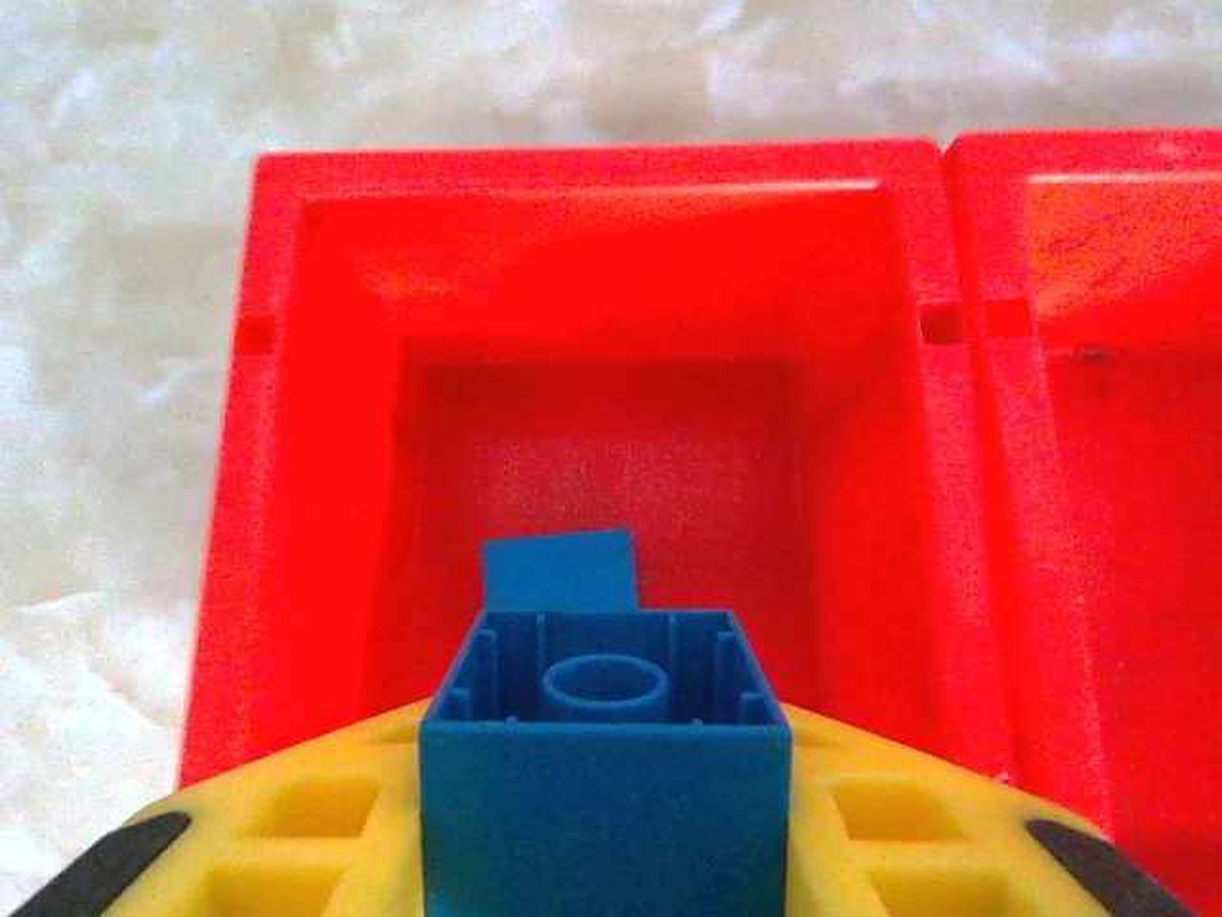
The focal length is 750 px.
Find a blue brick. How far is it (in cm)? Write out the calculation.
Pixel: (604, 753)
Edge pixels: (421, 764), (789, 764)
Span in the image = 789 - 421 = 368 px
Real span: about 3.1 cm
Distance from the camera = focal length * real span / span in the image = 750 * 3.1 / 368 = 6.3 cm
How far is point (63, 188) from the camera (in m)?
0.225
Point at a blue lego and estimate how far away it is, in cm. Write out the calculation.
Pixel: (575, 572)
Edge pixels: (484, 570), (634, 570)
Span in the image = 634 - 484 = 150 px
Real span: about 3.1 cm
Distance from the camera = focal length * real span / span in the image = 750 * 3.1 / 150 = 15.5 cm
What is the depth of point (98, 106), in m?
0.231
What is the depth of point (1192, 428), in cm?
18.8
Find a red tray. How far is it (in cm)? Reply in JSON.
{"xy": [722, 352], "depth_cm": 19.5}
